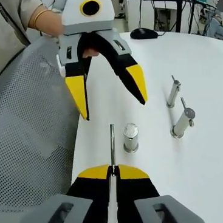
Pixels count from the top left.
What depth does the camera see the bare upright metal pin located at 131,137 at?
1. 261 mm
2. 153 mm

2. 153 mm

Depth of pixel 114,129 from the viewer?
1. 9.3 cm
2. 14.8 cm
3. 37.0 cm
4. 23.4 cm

4. 23.4 cm

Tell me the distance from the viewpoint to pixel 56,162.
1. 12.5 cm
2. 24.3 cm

2. 24.3 cm

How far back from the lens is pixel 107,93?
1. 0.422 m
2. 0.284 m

2. 0.284 m

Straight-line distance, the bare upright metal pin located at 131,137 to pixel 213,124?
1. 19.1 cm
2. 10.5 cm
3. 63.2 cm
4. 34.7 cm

1. 19.1 cm

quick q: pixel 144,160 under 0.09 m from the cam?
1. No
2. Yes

1. No

